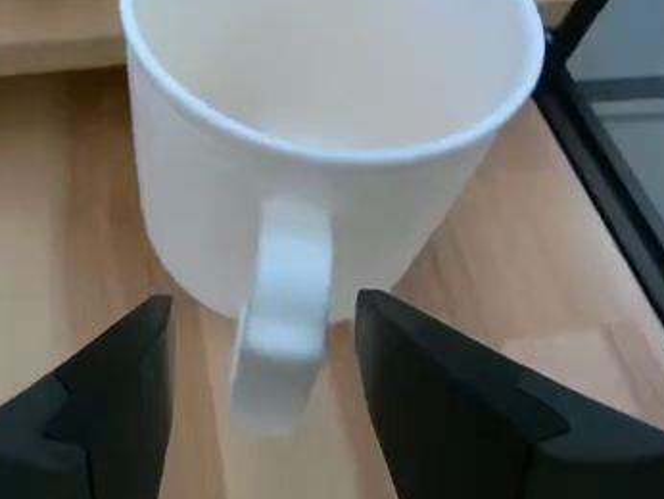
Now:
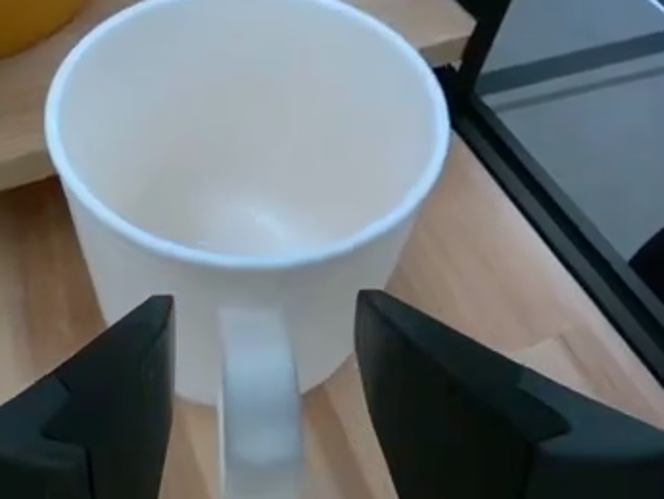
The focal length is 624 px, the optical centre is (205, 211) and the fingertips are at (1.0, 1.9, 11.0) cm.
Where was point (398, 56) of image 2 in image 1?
out of view
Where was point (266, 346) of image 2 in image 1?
[306, 243]
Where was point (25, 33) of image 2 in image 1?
out of view
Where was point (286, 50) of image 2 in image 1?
out of view
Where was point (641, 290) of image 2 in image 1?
out of view
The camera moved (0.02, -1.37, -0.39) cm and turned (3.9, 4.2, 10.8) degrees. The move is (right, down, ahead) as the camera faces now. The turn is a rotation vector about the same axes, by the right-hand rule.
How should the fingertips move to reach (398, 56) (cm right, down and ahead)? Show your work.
In image 1: out of view, so can't triangulate
Depth ≈ 13.7 cm
Right of the camera = (x - centre x) * depth / focal length = (398 - 205) * 13.7 / 624 = 4.2 cm
Down from the camera = (y - centre y) * depth / focal length = (56 - 211) * 13.7 / 624 = -3.4 cm
From the fingertips = (right, down, depth) - fingertips = (4.2, -3.4, 13.7) - (1.0, 1.9, 11.0) = (3.2, -5.3, 2.7) cm
Is that point where the fingertips would close? no
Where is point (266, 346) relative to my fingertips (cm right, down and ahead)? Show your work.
In image 1: (306, 243)
Lens distortion: small
Without the rotation = (306, 243) rotated by (-3.9, -4.2, -10.8) degrees = (268, 270)
Shift in y = 270 - 346 = -76 px
Pixels from centre = 270 - 211 = 59 px
Depth = (focal length * move down - pixels from centre * move ahead) / shift = (624 * (-1.37) - 59 * (-0.39)) / (-76) = (-854.88 - (-23.01)) / (-76) = -831.87 / (-76) = 10.9 cm
Right of the camera = (x - centre x) * depth / focal length = (266 - 205) * 10.9 / 624 = 1.1 cm
Down from the camera = (y - centre y) * depth / focal length = (346 - 211) * 10.9 / 624 = 2.4 cm
From the fingertips = (right, down, depth) - fingertips = (1.1, 2.4, 10.9) - (1.0, 1.9, 11.0) = (0.1, 0.5, -0.1) cm
Is that point where the fingertips would close? yes
